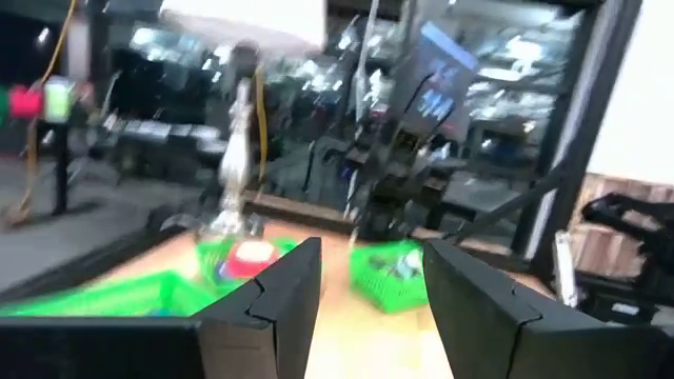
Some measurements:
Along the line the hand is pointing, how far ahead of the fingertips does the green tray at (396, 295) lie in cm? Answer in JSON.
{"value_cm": 31.6}

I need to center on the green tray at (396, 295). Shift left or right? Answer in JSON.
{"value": "right"}

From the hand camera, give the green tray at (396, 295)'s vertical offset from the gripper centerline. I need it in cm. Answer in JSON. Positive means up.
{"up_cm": -25.1}

